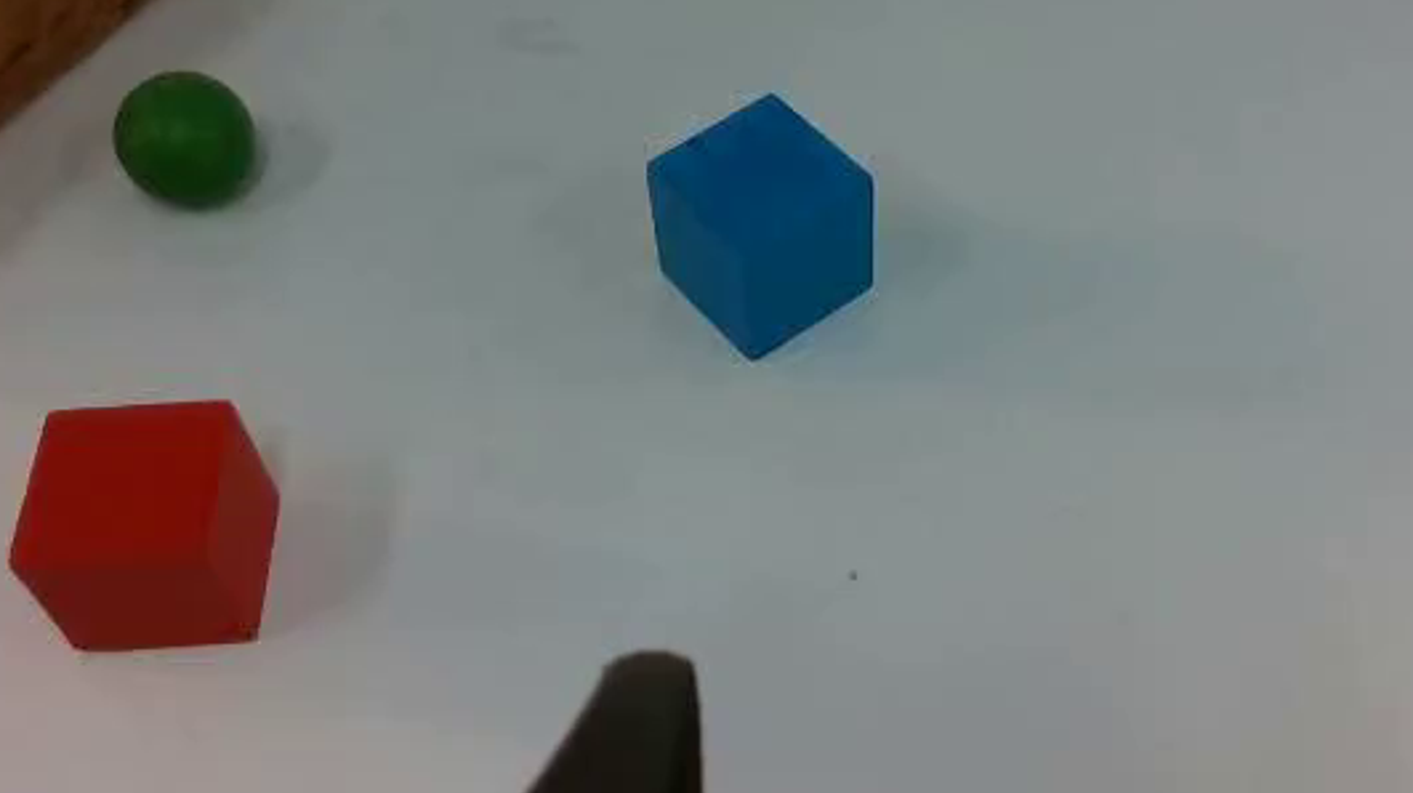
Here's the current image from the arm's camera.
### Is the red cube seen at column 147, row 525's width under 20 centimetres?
yes

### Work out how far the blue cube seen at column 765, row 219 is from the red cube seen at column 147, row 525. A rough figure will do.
~18 centimetres

